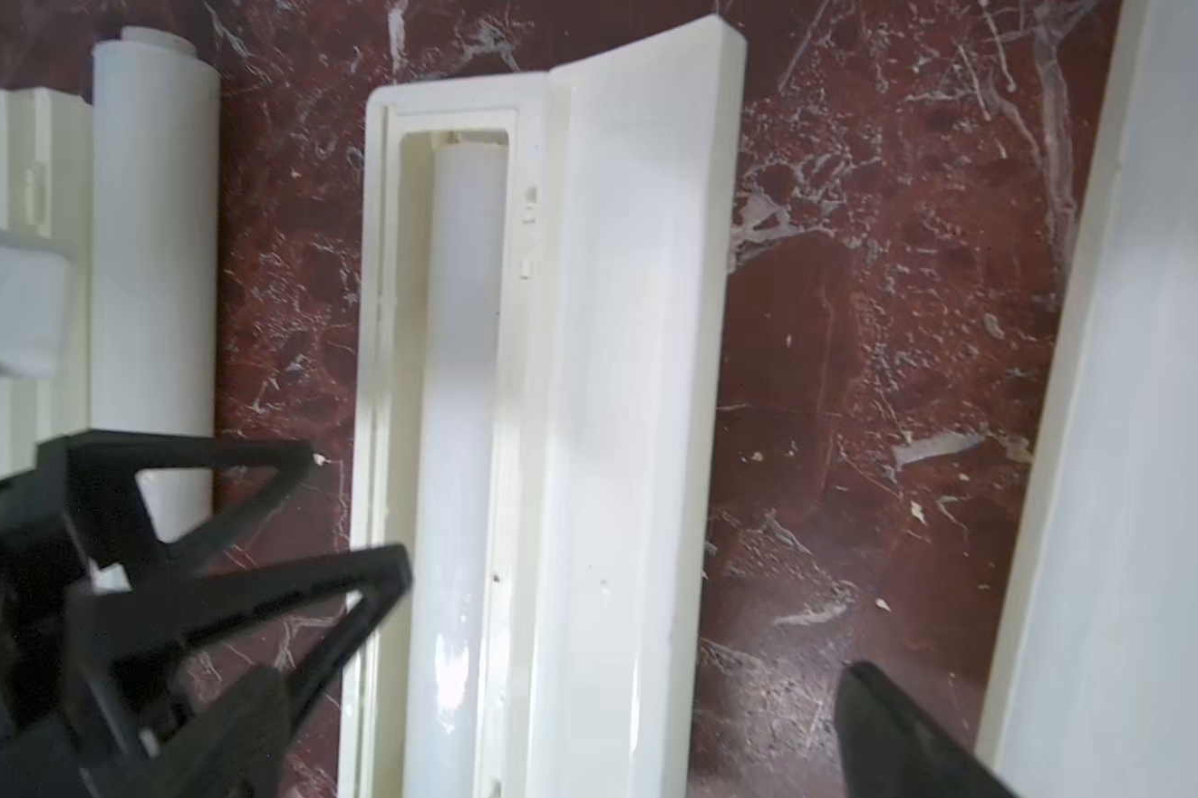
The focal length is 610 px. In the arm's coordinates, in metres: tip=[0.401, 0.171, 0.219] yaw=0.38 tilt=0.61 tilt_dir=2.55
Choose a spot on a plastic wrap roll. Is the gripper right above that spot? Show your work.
Plastic wrap roll: pixel (157, 89)
Spot straight below the gripper: (695, 514)
Gap right in the picture ≈ -0.315 m
Gap up in the picture ≈ 0.198 m
Picture right, in the arm's axes = (cos(yaw), sin(yaw)) = (cos(0.38), sin(0.38)) = (0.929, 0.371)
Picture up, in the arm's axes = (-sin(yaw), cos(yaw)) = (-0.371, 0.929)
Move = gap right × picture right + gap up × picture up = -0.315 × (0.929, 0.371) + 0.198 × (-0.371, 0.929) = (-0.366, 0.067) m
Goal = tip + move = (0.401, 0.171) + (-0.366, 0.067) = (0.035, 0.238) m
Length of the move = √((-0.366)² + 0.067²) = 0.372 m
Lined up (within 0.02 m)? 0.372 ≥ 0.02, so no
